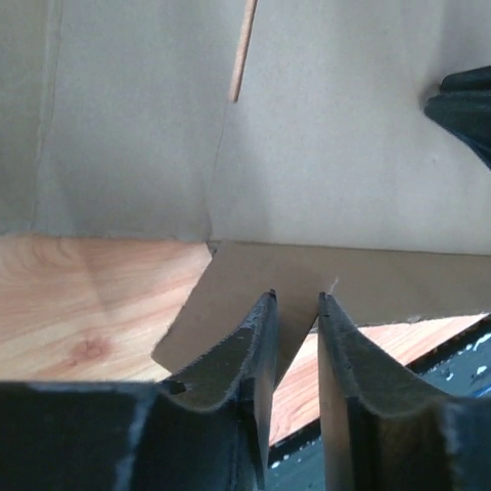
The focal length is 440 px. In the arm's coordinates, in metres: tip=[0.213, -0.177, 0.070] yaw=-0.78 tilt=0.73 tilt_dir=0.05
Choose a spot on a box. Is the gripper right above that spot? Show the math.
Box: at (53, 123)
Spot straight below the gripper: (247, 261)
Error right in the image ≈ -0.060 m
Error up in the image ≈ 0.055 m
Image right, in the arm's axes = (cos(yaw), sin(yaw)) = (cos(-0.78), sin(-0.78)) = (0.711, -0.703)
Image up, in the arm's axes = (-sin(yaw), cos(yaw)) = (0.703, 0.711)
Move = error right * image right + error up * image up = -0.060 * (0.711, -0.703) + 0.055 * (0.703, 0.711) = (-0.004, 0.081) m
Target = tip + move = (0.213, -0.177) + (-0.004, 0.081) = (0.209, -0.096) m
Distance to move = sqrt((-0.004)^2 + 0.081^2) = 0.081 m
Lined up (within 0.02 m)? 0.081 >= 0.02, so no
